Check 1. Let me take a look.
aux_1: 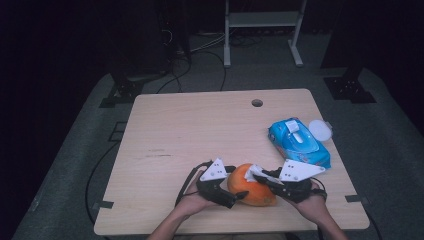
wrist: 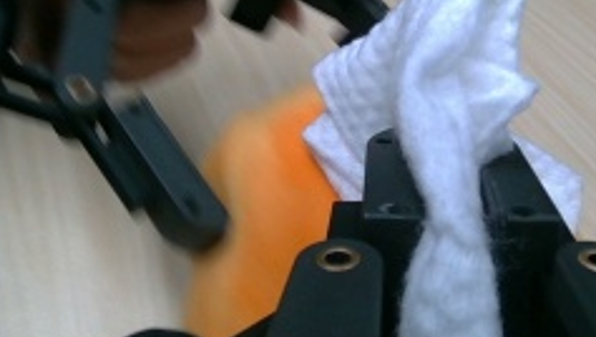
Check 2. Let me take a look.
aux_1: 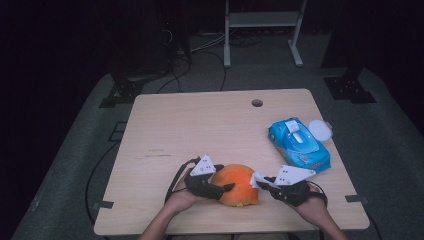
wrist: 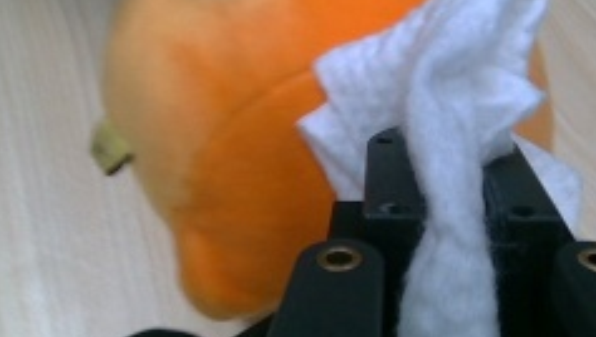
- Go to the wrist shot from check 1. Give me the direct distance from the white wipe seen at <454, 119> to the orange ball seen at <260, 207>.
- 0.045 m
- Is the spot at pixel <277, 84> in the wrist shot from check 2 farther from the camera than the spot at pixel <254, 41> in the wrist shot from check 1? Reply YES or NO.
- NO
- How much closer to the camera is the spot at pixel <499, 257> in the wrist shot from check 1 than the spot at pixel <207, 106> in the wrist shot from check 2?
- 0.056 m
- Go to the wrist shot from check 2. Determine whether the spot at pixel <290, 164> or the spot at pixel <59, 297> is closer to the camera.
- The spot at pixel <290, 164>
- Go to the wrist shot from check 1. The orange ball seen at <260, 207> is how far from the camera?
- 0.113 m
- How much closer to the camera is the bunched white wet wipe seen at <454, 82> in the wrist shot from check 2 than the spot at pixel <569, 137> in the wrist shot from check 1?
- 0.214 m
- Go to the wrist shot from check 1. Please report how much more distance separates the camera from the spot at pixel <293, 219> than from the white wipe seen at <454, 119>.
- 0.026 m
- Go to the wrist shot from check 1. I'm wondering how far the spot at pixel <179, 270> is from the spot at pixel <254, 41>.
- 0.167 m
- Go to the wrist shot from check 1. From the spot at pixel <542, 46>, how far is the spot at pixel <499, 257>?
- 0.339 m
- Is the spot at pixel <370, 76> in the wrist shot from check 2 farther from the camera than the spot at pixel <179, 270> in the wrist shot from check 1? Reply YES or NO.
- NO
